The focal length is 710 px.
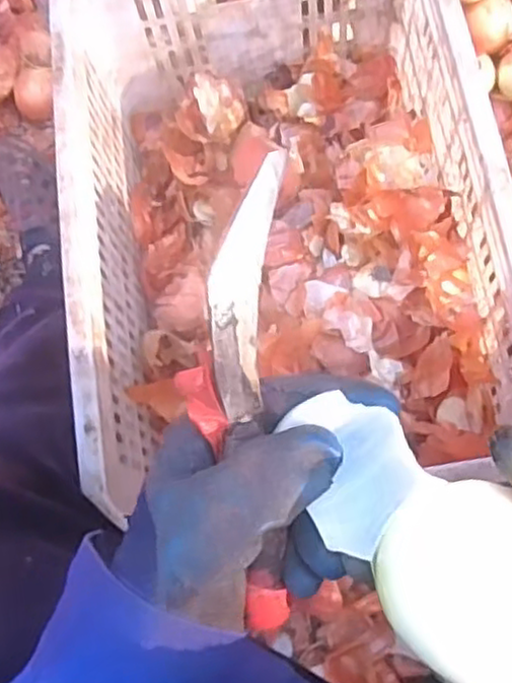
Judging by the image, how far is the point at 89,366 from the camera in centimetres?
55.0

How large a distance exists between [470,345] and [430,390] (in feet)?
0.182

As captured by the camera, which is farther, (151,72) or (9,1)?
(9,1)

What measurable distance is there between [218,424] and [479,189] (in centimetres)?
39.3

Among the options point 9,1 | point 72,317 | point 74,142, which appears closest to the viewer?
point 72,317

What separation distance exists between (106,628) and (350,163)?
54.4 centimetres

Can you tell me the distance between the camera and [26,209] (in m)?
0.852

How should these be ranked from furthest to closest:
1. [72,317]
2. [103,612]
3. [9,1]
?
[9,1]
[72,317]
[103,612]

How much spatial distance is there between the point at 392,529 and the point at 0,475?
31.5 cm

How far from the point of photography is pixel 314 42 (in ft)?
2.577

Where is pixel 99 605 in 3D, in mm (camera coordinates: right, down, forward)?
(-62, 105, 288)

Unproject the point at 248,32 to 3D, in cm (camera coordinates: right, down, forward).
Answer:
(-0.7, -33.4, 76.4)

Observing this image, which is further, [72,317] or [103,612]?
[72,317]

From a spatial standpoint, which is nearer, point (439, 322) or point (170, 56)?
point (439, 322)

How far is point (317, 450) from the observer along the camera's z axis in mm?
283

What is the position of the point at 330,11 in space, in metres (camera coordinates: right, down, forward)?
(0.079, -0.351, 0.746)

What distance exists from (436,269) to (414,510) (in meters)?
0.405

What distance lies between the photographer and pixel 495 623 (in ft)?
0.831

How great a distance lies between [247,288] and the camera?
287 mm

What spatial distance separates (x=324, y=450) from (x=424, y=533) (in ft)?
0.162

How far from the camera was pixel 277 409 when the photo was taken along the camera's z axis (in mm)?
301

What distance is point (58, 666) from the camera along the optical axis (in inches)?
11.26

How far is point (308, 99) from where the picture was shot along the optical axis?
0.799m
